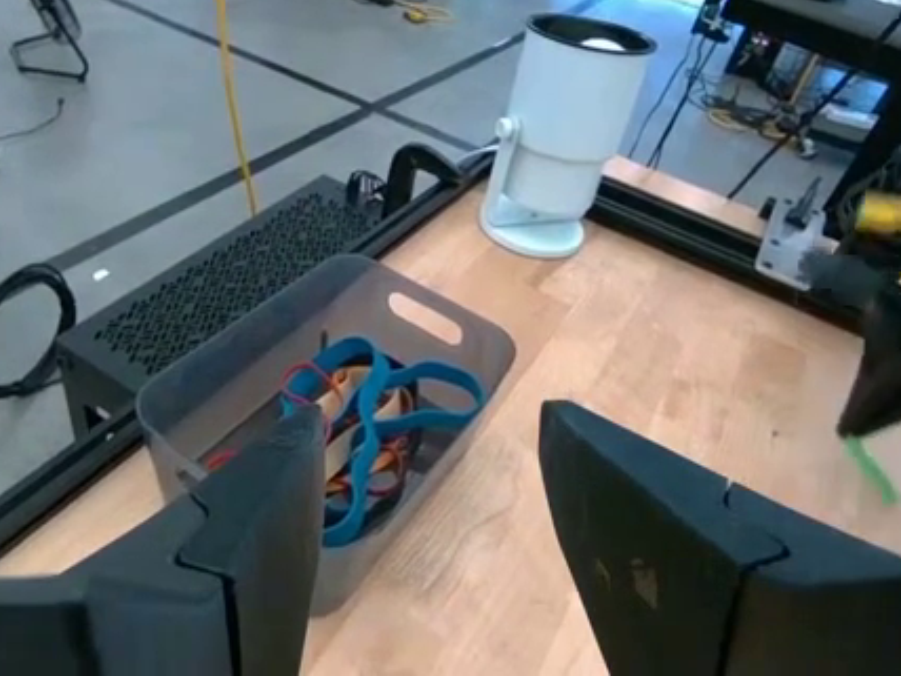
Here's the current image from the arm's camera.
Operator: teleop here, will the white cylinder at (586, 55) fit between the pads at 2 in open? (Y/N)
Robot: N
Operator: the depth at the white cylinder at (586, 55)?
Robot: Roughly 20.5 in from the viewpoint.
